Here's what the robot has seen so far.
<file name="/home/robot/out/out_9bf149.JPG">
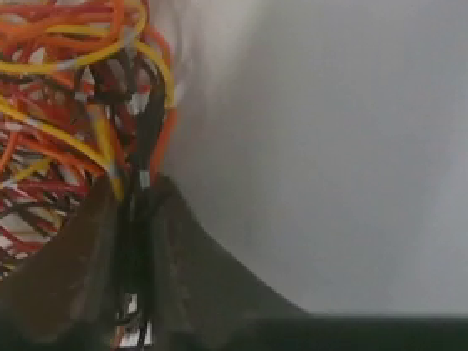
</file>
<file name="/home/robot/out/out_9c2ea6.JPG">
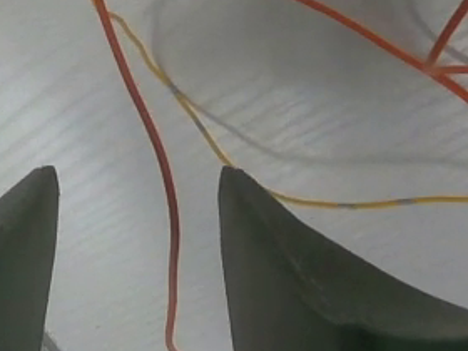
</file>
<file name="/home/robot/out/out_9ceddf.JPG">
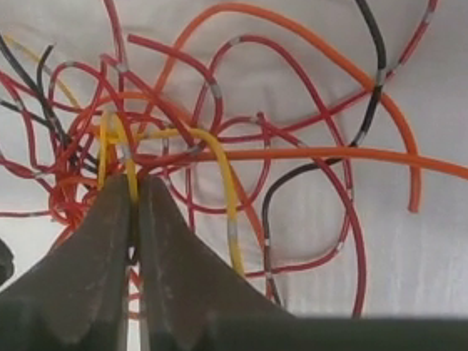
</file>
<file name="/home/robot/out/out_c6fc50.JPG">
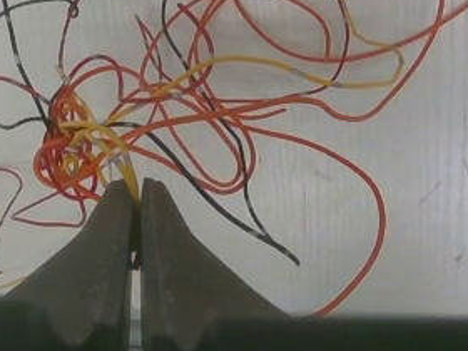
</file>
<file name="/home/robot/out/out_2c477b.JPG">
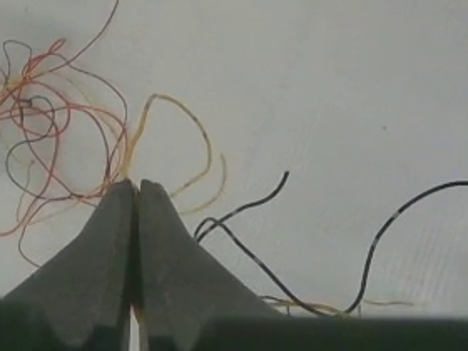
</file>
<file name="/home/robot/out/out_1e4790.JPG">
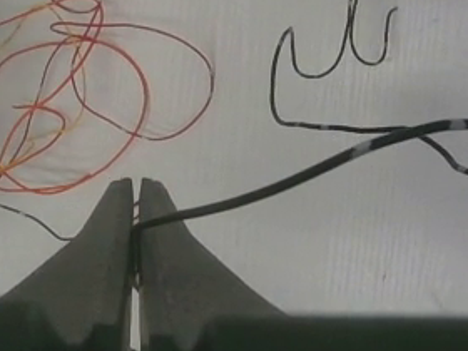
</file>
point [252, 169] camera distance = 38.5 cm
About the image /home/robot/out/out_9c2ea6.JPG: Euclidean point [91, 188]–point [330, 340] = 16.1 cm
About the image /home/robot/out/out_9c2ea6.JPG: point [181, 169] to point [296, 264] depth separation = 11.1 cm
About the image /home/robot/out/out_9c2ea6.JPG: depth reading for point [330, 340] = 6.7 cm
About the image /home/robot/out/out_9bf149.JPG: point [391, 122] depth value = 14.3 cm
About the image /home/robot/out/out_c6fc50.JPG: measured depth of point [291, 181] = 34.5 cm
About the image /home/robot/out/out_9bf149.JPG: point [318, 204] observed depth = 15.9 cm
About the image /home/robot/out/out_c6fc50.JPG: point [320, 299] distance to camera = 36.1 cm
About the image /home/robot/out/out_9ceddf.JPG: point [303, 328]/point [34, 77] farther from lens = point [34, 77]
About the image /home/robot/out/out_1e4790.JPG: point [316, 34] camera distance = 35.8 cm
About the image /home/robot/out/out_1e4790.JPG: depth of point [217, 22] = 37.5 cm
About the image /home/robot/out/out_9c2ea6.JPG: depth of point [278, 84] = 18.6 cm
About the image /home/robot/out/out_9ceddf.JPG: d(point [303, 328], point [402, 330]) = 0.5 cm
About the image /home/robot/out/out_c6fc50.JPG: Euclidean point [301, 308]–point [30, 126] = 18.1 cm
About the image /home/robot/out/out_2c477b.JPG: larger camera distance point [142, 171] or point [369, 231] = point [142, 171]
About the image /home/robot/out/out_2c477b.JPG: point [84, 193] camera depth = 58.5 cm
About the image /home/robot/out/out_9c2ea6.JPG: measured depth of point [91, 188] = 21.7 cm
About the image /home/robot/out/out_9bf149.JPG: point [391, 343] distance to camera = 3.5 cm
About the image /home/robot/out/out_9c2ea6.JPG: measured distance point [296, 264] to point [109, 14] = 11.7 cm
